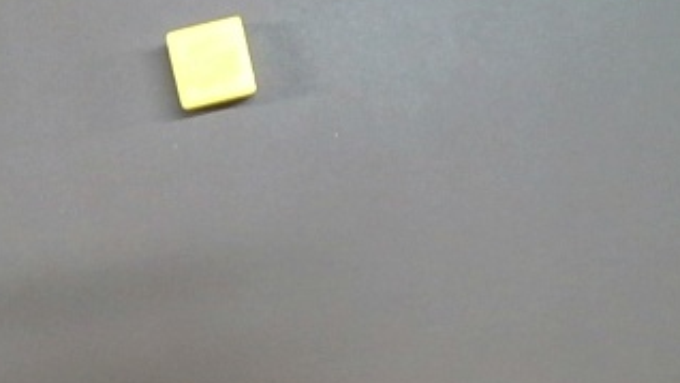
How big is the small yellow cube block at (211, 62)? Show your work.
Real size ~ 5.1 cm
Endpoints: (203, 25), (220, 104)
Size in the image = sqrt((220 - 203)**2 + (104 - 25)**2) = 81 px
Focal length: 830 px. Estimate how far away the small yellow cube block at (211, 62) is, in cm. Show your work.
Depth = focal length * real size / size in the image = 830 * 5.1 / 81 = 52.3 cm
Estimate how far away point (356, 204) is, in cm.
59.4
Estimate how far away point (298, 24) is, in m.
0.569
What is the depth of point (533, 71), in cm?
57.5
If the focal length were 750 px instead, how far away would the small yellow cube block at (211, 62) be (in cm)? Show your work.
Depth = focal length * real size / size in the image = 750 * 5.1 / 81 = 47.2 cm
